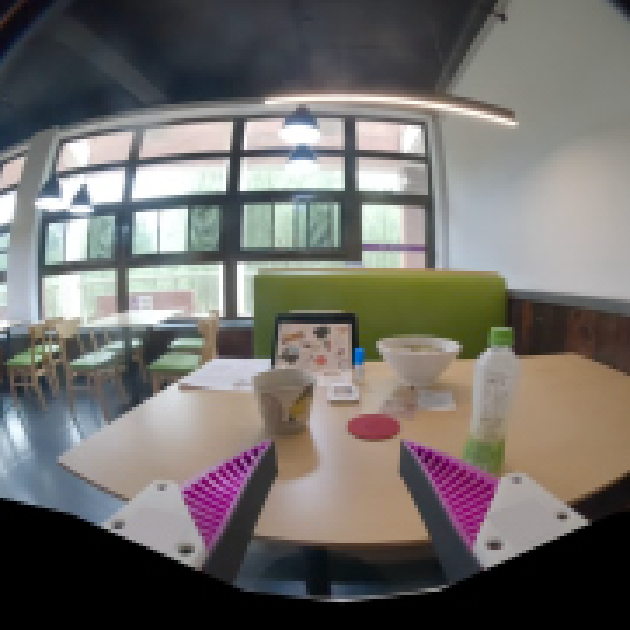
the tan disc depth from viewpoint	tan disc not visible
pale cup visible	yes
the point at <95, 363> range from camera	76 inches
more remote of the point at <388, 234> and the small red disc	the point at <388, 234>
